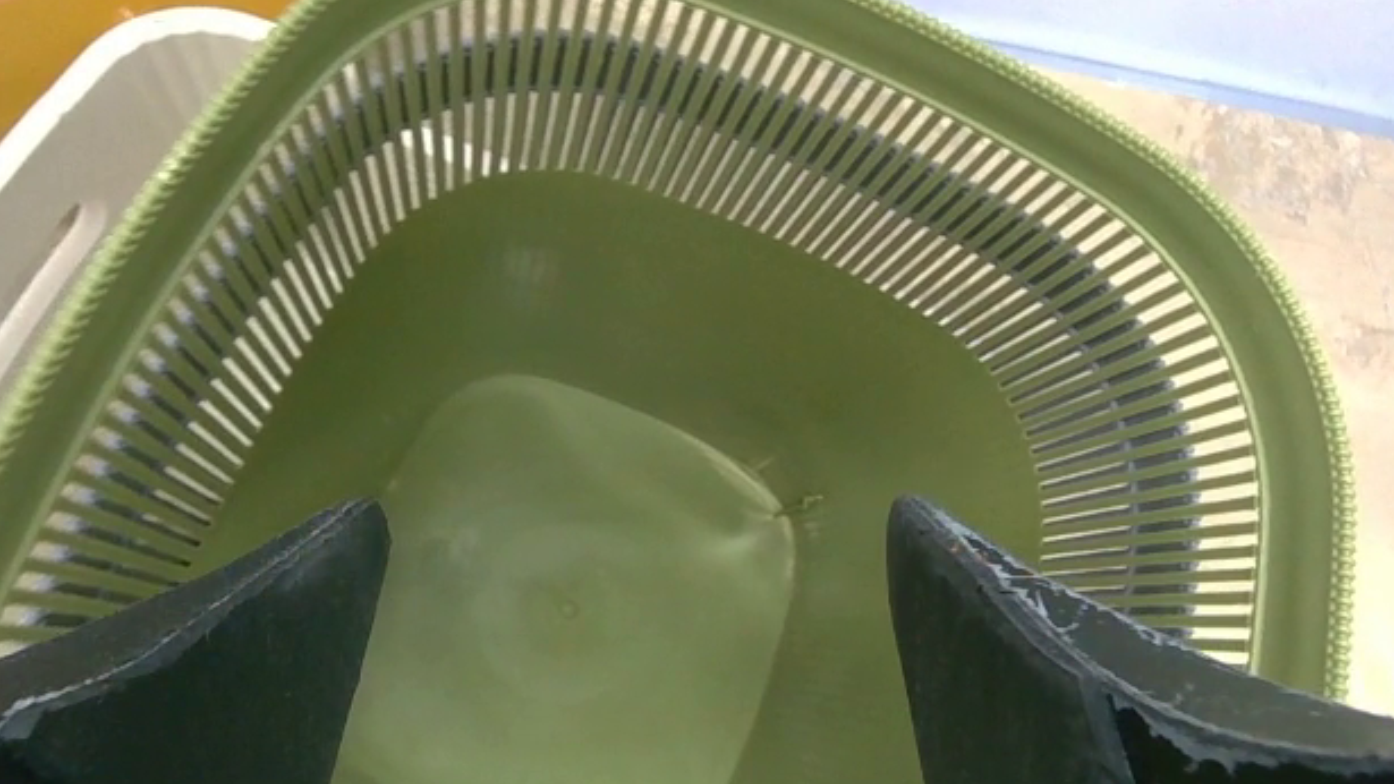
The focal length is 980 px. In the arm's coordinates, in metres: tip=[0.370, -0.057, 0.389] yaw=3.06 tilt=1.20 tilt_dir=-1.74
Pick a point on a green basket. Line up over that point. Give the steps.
Green basket: at (619, 254)
Spot straight below the gripper: (513, 640)
Offset right in the picture: about 0.020 m
Offset up in the picture: about 0.123 m
Picture right, in the arm's axes = (cos(yaw), sin(yaw)) = (cos(3.06), sin(3.06)) = (-0.997, 0.082)
Picture up, in the arm's axes = (-sin(yaw), cos(yaw)) = (-0.082, -0.997)
Move = offset right * picture right + offset up * picture up = 0.020 * (-0.997, 0.082) + 0.123 * (-0.082, -0.997) = (-0.030, -0.121) m
New position = tip + move = (0.370, -0.057) + (-0.030, -0.121) = (0.340, -0.178) m
Length of the move = sqrt((-0.030)^2 + (-0.121)^2) = 0.125 m
Lined up before moving (within 0.02 m)? 0.125 >= 0.02, so no
